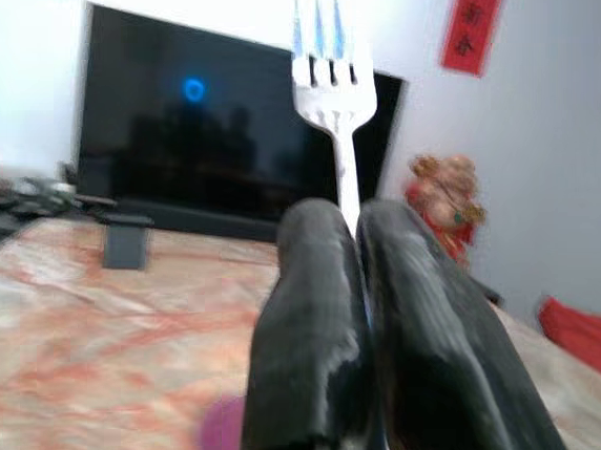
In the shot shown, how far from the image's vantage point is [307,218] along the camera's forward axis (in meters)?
0.085

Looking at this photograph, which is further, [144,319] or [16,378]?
[144,319]

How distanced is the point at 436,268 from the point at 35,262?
0.669 meters

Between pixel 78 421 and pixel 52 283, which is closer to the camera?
pixel 78 421

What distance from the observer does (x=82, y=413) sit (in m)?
0.331

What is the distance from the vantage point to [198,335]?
0.487 meters

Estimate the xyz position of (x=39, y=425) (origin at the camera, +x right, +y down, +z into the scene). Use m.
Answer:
(-0.196, 0.151, 0.312)

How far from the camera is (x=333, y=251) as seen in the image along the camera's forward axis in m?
0.074

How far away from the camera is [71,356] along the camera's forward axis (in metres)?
0.403

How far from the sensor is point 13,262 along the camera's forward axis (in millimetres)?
584

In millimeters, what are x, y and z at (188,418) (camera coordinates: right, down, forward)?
(-93, 161, 350)

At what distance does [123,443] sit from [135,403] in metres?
0.046

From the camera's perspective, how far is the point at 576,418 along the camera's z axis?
47.6cm

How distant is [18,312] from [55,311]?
3.6 centimetres

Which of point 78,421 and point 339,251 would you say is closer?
point 339,251

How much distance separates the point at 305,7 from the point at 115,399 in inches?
13.77

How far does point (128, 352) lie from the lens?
0.427 m
